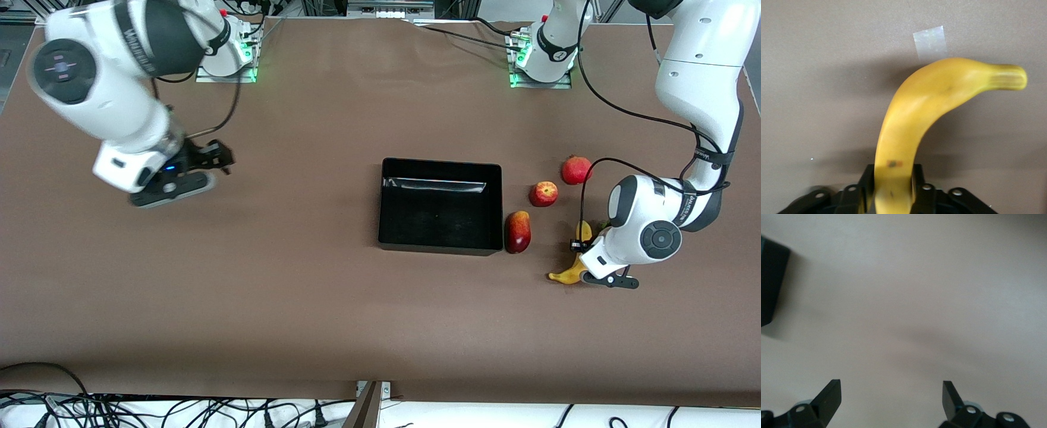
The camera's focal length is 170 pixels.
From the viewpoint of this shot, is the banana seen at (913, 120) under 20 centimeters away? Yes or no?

yes

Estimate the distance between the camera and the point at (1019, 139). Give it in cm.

~15.7 centimeters

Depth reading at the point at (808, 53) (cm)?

~14.8 centimeters

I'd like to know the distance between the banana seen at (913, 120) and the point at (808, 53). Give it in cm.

~10.9 centimeters

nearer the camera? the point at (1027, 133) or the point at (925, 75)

the point at (925, 75)

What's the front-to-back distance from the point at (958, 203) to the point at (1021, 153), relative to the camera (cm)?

~6.2 centimeters

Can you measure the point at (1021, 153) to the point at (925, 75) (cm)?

~12.3 centimeters

